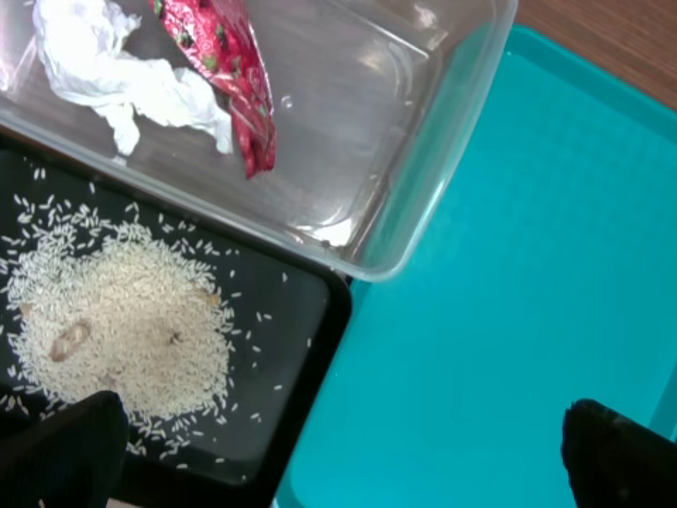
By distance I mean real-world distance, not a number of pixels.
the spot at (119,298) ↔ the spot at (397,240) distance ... 198 mm.
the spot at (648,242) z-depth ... 374 mm.
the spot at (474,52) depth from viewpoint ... 254 mm.
